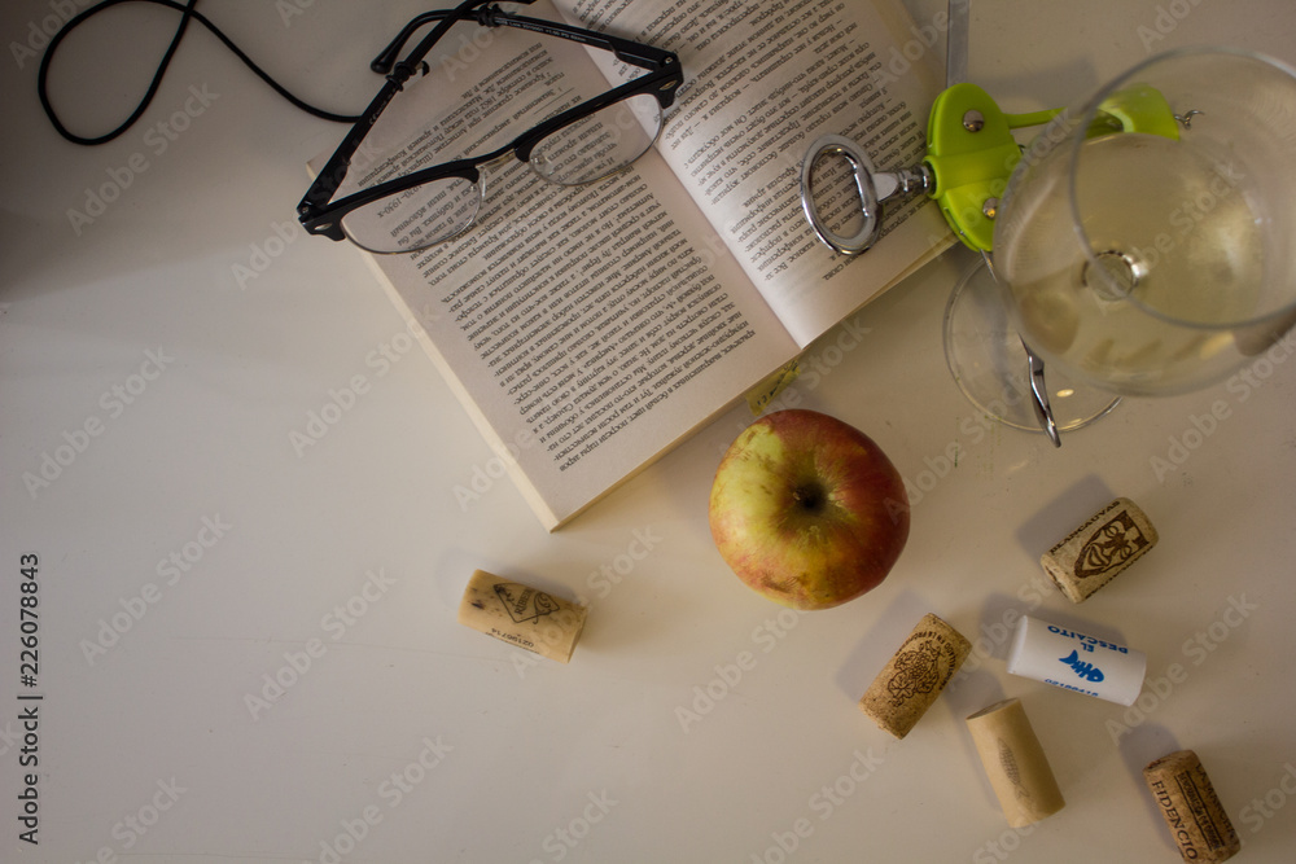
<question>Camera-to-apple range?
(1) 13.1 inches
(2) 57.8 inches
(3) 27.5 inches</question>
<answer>(1) 13.1 inches</answer>
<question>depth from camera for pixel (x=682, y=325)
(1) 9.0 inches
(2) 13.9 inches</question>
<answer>(2) 13.9 inches</answer>
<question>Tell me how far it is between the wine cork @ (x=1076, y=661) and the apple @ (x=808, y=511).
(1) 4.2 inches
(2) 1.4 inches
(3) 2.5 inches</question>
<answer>(1) 4.2 inches</answer>
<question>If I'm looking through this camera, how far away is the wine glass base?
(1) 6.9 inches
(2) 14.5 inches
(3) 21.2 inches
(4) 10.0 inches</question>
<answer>(2) 14.5 inches</answer>
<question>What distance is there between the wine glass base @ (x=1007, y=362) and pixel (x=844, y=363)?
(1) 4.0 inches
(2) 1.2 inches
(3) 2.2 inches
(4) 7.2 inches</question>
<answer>(3) 2.2 inches</answer>
